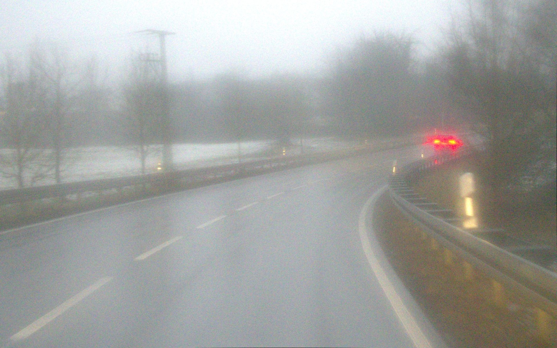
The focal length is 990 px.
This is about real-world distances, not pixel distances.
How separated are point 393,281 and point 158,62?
1510 inches

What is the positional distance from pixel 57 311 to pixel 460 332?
376 cm

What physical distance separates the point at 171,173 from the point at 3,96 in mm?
6629

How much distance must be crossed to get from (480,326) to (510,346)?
108 centimetres

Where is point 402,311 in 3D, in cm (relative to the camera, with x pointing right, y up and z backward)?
(127, -142, -1004)

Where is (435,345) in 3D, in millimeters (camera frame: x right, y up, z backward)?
(1296, -1425, -8129)

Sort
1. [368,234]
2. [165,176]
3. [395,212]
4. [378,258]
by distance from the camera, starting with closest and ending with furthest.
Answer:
[395,212] < [378,258] < [368,234] < [165,176]

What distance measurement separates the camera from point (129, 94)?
49.7m

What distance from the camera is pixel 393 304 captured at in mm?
10340

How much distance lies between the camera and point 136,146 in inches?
1958

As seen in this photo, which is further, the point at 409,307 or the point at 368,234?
the point at 368,234

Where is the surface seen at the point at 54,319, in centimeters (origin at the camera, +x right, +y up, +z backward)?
(-201, -134, -900)

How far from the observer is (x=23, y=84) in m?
35.1

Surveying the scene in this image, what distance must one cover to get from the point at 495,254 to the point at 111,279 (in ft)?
14.8

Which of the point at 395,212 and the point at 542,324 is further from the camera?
the point at 395,212

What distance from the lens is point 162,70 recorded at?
5038 cm

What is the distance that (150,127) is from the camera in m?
50.1

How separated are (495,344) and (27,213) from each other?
661 inches

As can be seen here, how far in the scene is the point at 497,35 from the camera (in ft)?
116

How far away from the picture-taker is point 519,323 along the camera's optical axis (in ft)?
32.1

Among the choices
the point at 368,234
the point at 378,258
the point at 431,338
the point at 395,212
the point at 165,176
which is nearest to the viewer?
the point at 431,338

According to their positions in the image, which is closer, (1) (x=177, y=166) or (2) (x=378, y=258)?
(2) (x=378, y=258)

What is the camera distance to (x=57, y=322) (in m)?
8.90
